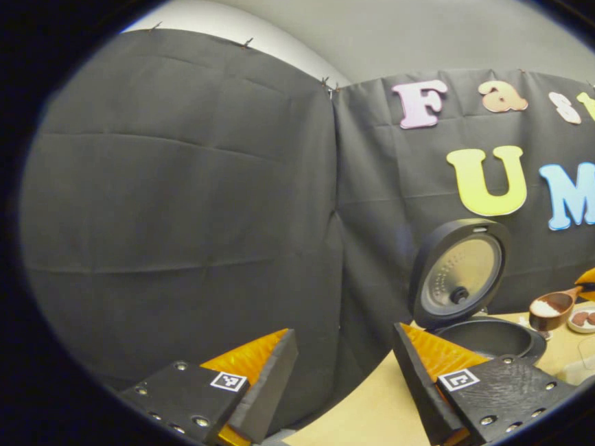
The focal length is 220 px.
The camera is separated from the point at [391, 121] by 92.4 centimetres.
The point at [220, 306] sits 60.2 centimetres from the camera.
The difference in camera distance, the point at [388, 256] minus the point at [164, 231], is 37.6 centimetres.
The distance between the lens and the point at [390, 144] is 91.9 centimetres.
The camera is separated from the point at [341, 70] by 243.4 centimetres.
